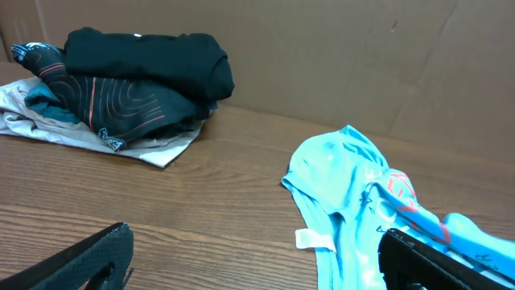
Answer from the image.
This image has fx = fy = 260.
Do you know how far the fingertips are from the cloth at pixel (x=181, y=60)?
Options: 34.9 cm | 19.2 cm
34.9 cm
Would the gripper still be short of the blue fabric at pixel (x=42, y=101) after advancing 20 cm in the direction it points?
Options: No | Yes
Yes
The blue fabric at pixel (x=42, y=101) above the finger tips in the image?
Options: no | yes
yes
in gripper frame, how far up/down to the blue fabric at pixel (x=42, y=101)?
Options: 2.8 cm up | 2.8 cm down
2.8 cm down
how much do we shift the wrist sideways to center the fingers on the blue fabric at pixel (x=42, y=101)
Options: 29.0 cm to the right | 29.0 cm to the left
29.0 cm to the left
